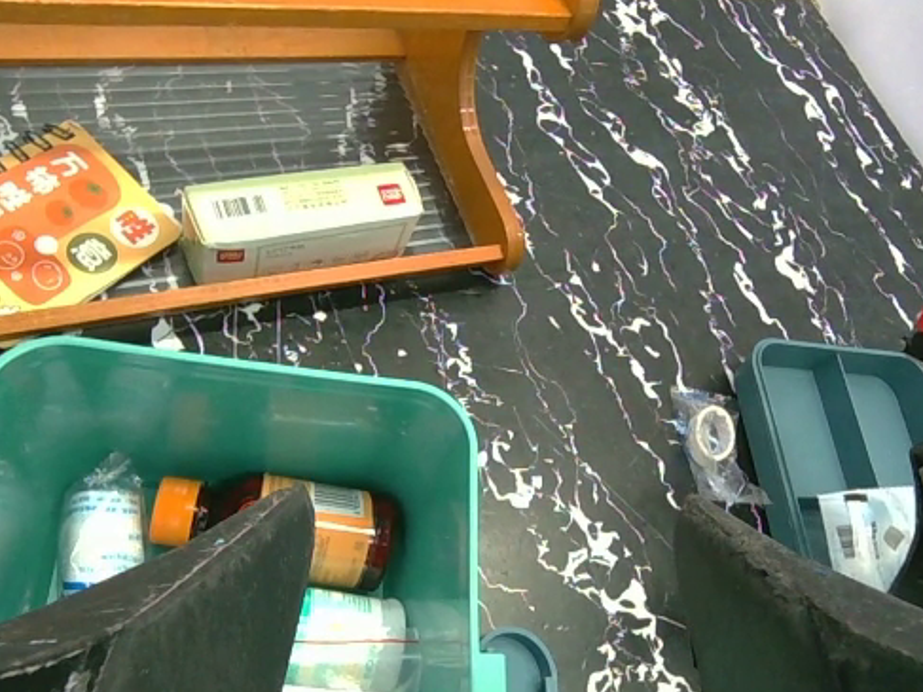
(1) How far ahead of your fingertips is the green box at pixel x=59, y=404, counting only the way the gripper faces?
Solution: around 86 millimeters
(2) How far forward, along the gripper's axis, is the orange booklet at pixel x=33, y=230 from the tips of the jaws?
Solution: around 213 millimeters
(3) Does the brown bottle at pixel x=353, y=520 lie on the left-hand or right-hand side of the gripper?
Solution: left
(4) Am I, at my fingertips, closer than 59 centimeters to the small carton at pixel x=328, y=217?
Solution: yes
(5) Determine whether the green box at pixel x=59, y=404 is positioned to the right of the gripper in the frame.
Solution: no
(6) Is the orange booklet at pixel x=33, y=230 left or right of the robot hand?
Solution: left
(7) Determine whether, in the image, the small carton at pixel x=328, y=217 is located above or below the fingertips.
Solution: above
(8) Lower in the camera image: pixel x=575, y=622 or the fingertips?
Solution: pixel x=575, y=622
